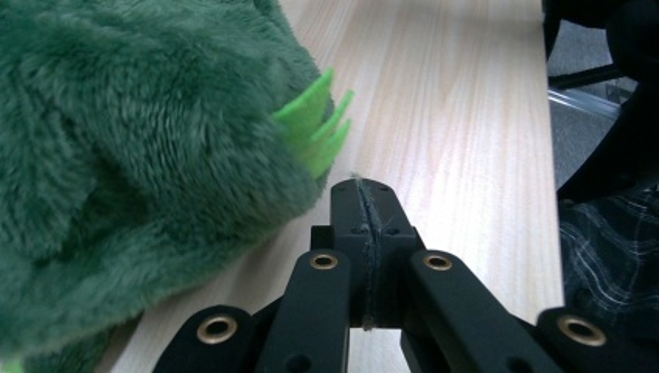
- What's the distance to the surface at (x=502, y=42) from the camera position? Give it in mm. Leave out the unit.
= 228
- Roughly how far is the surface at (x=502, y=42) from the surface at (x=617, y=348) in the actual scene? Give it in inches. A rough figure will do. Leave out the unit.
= 9
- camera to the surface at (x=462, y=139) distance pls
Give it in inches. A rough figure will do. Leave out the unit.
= 7
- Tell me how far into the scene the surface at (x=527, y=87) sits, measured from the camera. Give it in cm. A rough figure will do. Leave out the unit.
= 21
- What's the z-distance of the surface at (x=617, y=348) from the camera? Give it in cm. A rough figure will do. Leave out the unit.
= 5
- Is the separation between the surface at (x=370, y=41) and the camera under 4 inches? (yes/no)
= No
